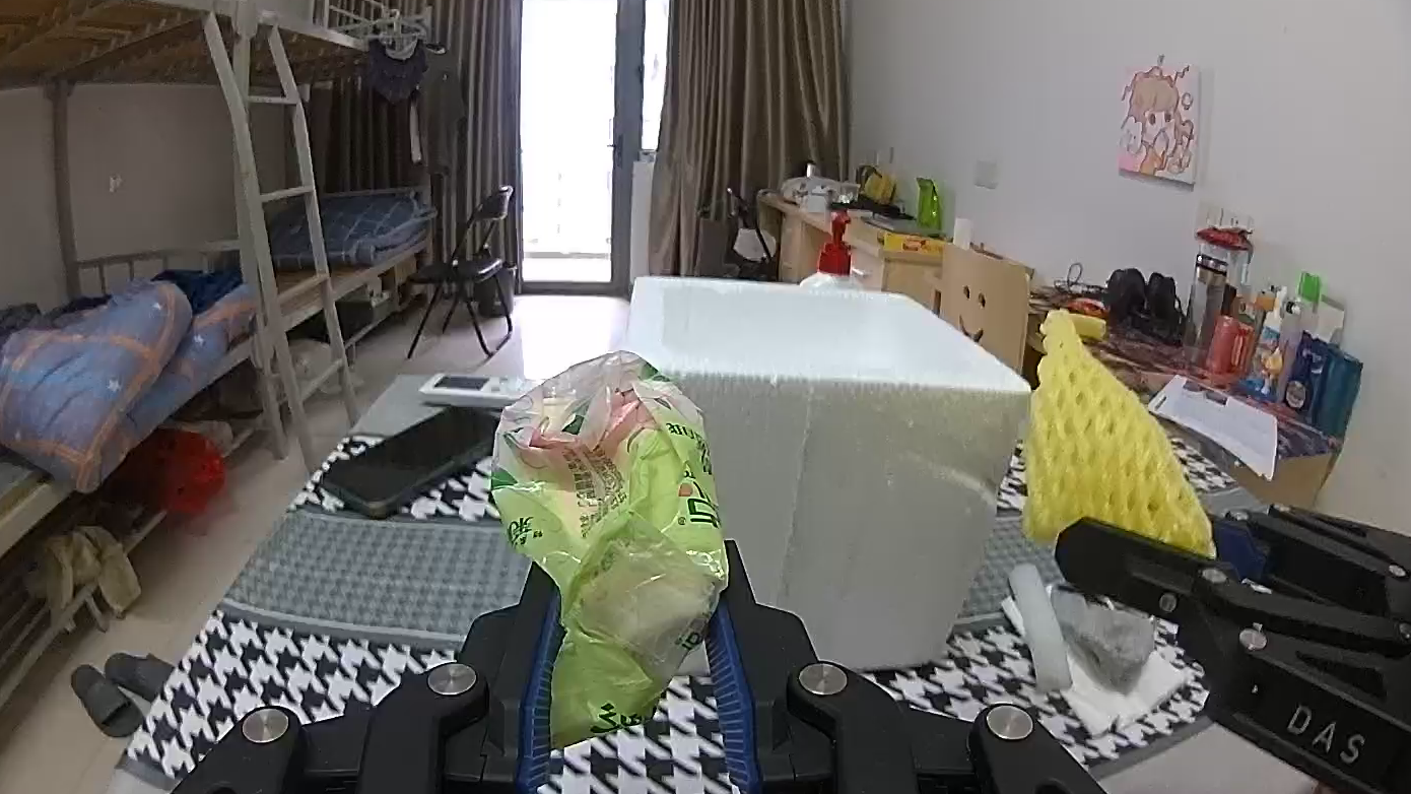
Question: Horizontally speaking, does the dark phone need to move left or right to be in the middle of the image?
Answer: Right.

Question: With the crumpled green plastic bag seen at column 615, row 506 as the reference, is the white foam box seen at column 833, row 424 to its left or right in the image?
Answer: Right.

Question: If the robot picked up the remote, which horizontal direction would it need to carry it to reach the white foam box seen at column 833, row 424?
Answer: Right.

